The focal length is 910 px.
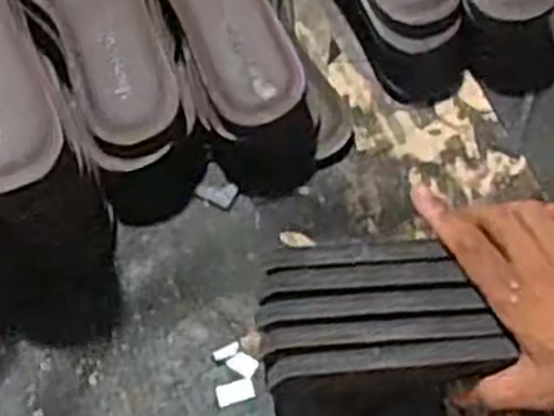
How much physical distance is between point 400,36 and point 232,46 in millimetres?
120

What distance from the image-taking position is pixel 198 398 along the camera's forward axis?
24.36 inches

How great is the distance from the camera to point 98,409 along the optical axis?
0.61m

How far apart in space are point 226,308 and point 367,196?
0.13 m

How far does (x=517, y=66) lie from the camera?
686 millimetres

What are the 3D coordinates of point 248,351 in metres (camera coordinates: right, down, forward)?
(-0.019, 0.097, 0.628)

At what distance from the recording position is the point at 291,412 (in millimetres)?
612

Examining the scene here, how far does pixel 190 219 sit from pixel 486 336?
22.1 centimetres

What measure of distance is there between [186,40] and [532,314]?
28.4 cm

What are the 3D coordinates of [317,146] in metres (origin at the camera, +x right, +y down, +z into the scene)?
(0.029, -0.045, 0.653)

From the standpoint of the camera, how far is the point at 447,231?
1.817 ft

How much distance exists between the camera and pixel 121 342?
626 mm

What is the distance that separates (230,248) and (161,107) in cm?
11.6

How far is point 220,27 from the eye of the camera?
0.61 m

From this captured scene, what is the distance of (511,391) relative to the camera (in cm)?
53.9

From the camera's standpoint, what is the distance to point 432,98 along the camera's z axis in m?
0.68

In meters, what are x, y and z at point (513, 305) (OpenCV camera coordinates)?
(0.137, 0.056, 0.533)

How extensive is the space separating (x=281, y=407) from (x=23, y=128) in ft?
0.83
